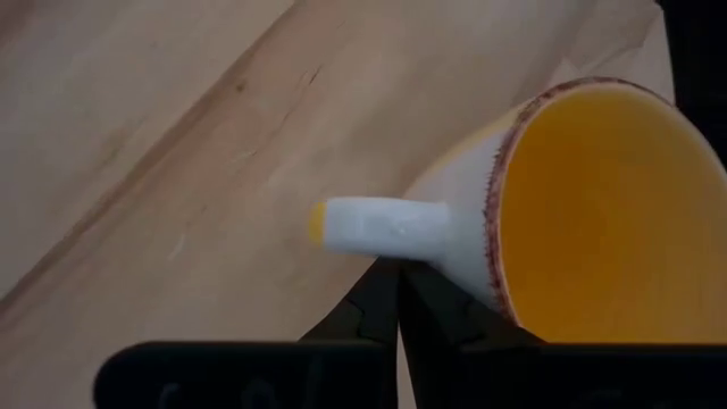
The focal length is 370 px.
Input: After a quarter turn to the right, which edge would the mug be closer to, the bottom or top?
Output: bottom
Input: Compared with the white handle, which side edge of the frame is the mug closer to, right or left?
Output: right
